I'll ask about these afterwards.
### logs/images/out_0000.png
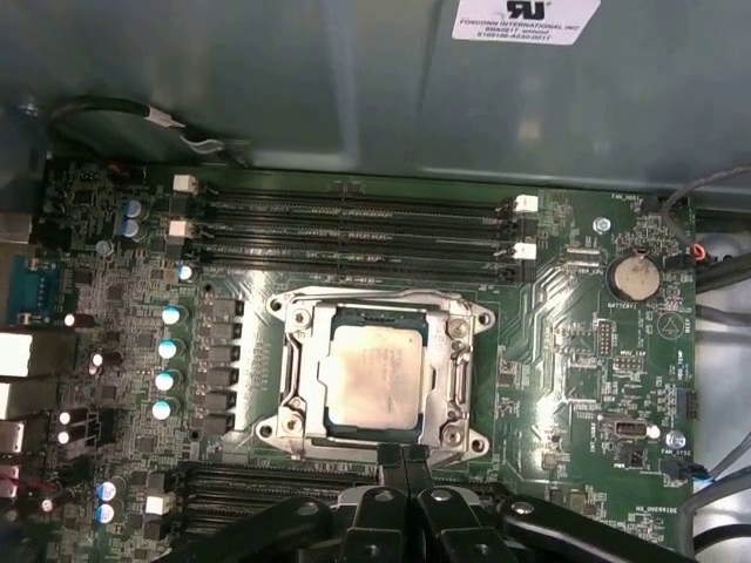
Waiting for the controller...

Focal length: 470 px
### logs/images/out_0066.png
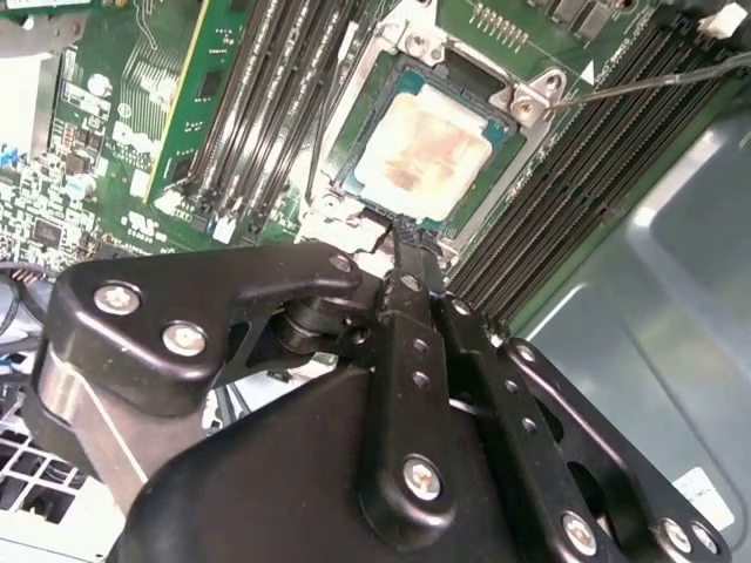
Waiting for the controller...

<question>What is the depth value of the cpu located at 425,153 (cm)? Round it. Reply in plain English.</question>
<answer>Approximately 18 centimeters.</answer>
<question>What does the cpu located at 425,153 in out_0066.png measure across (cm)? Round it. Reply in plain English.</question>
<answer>roughly 4 centimeters</answer>
